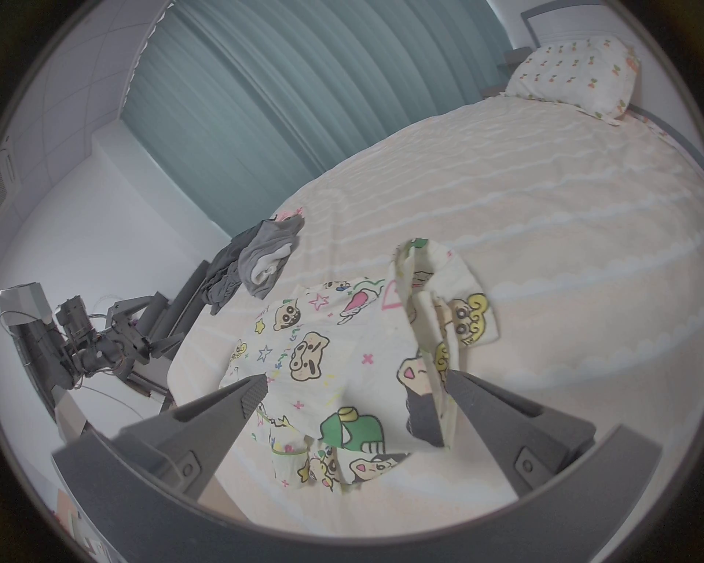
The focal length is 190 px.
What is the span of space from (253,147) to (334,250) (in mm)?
1698

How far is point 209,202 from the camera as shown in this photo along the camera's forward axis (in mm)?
1809

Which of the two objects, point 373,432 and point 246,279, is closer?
point 373,432

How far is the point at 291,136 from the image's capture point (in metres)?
1.226

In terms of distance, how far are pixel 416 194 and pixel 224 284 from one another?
2.187ft

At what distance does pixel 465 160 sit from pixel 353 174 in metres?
0.499

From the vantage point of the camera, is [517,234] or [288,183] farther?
[288,183]

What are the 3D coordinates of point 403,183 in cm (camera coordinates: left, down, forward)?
(-11.6, -21.9, 38.6)

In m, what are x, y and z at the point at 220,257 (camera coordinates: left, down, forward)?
(0.546, -0.105, 0.693)

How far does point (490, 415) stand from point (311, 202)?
85.2 cm

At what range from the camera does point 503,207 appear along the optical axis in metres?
0.192

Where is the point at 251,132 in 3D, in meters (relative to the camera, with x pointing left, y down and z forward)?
(0.842, -1.254, 1.216)

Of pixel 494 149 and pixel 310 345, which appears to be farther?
pixel 494 149

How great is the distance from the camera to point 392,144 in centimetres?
75.1

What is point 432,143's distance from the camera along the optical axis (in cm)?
47.9

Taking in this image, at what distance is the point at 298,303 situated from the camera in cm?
22.8

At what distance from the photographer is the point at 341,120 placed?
1111mm

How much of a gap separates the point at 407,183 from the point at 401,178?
5.3 cm

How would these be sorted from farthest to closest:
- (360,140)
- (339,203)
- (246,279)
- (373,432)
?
(360,140)
(339,203)
(246,279)
(373,432)

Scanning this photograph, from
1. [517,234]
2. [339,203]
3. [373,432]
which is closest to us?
[373,432]

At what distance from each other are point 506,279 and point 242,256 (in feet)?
1.763

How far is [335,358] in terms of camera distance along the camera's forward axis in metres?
0.157

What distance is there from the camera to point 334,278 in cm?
30.0
